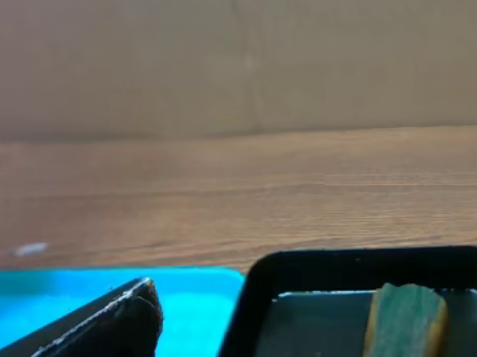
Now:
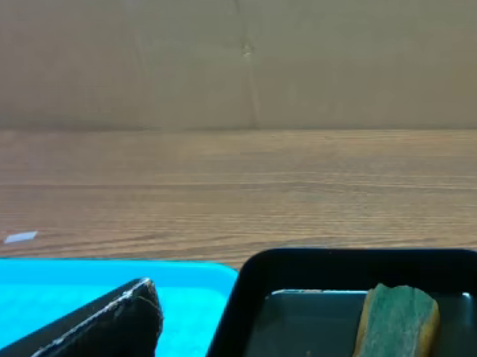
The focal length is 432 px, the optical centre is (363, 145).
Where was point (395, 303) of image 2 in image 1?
[402, 302]
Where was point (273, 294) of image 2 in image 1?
[281, 296]
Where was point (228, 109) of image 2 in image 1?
[231, 114]
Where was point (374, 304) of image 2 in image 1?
[381, 304]
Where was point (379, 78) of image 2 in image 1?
[380, 78]
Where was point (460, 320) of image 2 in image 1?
[468, 317]
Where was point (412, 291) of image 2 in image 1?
[419, 290]
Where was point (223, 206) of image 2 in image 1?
[229, 212]
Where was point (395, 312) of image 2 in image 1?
[402, 311]
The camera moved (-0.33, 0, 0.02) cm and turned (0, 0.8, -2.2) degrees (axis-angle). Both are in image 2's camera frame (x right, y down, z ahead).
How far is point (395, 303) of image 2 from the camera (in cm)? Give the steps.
Match in image 1: (402, 302)
Lens distortion: small
With the camera's turn undone = (402, 302) rotated by (0, -0.8, 2.2) degrees = (390, 303)
Disparity in x = 390 - 395 = -5 px, too small to triangulate
Depth by eye ≈ 29.0 cm
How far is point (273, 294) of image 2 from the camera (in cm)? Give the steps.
Match in image 1: (281, 296)
Lens distortion: small
With the camera's turn undone = (281, 296) rotated by (0, -0.8, 2.2) degrees = (269, 293)
Disparity in x = 269 - 273 = -4 px, too small to triangulate
Depth by eye ≈ 33.6 cm
